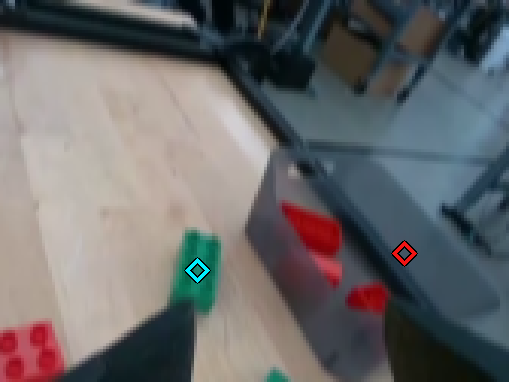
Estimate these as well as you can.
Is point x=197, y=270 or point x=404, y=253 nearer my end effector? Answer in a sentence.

Point x=197, y=270 is nearest.

